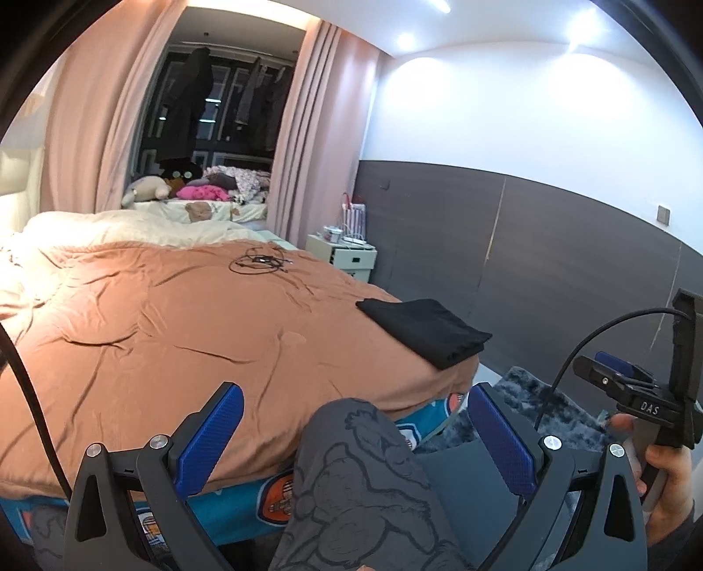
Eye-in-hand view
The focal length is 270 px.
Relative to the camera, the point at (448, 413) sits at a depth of 72 cm.
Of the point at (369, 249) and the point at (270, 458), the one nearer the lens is the point at (270, 458).
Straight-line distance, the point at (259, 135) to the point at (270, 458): 246 cm.
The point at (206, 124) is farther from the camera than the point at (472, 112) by 61 cm.
